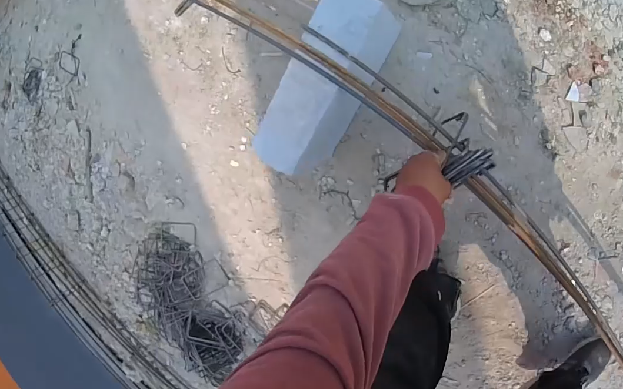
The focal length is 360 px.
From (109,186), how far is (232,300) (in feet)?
2.035

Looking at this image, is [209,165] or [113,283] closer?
[209,165]

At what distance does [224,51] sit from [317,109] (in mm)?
412

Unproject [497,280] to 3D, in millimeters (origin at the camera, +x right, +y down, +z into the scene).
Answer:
(447, 190, 760)

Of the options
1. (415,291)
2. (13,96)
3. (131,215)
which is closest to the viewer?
(415,291)

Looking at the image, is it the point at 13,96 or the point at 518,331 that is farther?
the point at 13,96

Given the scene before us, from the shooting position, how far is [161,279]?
1127 mm

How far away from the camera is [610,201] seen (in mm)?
607

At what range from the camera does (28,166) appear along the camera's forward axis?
1400mm

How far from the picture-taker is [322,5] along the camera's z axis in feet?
1.830

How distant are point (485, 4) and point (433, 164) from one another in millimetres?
438

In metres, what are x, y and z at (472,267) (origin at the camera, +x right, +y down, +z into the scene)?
(0.378, 0.160, 0.772)

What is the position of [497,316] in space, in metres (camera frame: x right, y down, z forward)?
(0.470, 0.284, 0.773)

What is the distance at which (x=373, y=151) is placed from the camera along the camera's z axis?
794 millimetres

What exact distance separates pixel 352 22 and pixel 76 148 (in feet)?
3.951

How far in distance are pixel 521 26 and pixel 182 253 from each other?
1.119 meters

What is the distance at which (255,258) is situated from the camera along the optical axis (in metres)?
0.986

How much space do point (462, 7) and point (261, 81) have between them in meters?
0.502

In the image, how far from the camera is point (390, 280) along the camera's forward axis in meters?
0.301

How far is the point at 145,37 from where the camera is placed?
93.7 centimetres

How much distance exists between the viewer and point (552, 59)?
0.590 metres

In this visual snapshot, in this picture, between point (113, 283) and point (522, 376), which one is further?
point (113, 283)

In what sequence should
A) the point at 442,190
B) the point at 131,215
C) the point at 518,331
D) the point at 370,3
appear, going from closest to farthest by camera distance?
the point at 442,190, the point at 370,3, the point at 518,331, the point at 131,215
